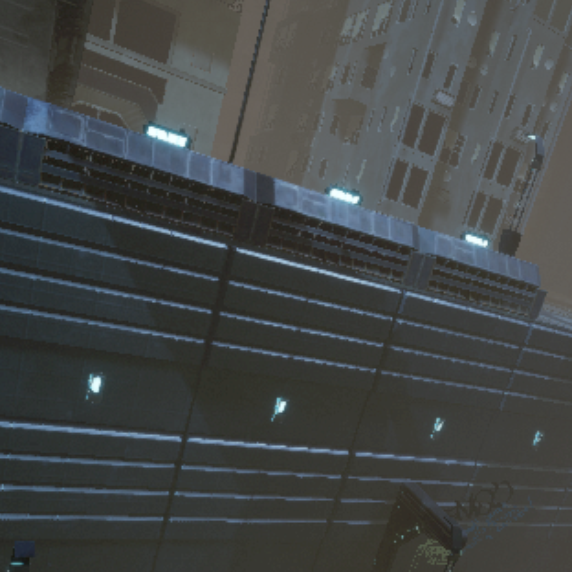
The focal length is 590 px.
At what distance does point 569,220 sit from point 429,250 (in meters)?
38.4

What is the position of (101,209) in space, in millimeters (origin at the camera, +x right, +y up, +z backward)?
(-4635, 1799, -16379)

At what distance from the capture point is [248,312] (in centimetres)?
1785

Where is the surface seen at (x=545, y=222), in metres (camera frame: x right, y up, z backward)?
(24.33, 5.70, -53.99)

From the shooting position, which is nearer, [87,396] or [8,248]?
[8,248]

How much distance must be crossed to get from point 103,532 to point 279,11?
71.4m

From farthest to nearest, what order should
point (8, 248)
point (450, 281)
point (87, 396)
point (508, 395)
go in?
point (508, 395) → point (450, 281) → point (87, 396) → point (8, 248)

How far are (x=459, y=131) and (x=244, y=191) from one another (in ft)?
76.2

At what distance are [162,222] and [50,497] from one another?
8.49 m

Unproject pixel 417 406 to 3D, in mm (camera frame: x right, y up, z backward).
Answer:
(4919, -4481, -20933)

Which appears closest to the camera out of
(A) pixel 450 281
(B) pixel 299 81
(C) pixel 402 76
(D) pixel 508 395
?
(A) pixel 450 281

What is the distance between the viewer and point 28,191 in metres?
15.8

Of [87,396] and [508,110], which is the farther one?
[508,110]

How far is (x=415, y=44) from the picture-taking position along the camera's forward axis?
33.9 meters

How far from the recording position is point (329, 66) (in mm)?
44978

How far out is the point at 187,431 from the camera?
18162 mm

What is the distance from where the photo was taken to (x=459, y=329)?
20601 mm

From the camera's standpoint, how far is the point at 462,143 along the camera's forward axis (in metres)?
37.1

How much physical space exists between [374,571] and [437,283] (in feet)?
37.7

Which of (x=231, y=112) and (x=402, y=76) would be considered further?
(x=231, y=112)

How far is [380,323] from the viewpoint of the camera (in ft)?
63.7

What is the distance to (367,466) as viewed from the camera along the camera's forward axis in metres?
20.5

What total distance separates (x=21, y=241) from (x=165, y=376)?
16.8 ft
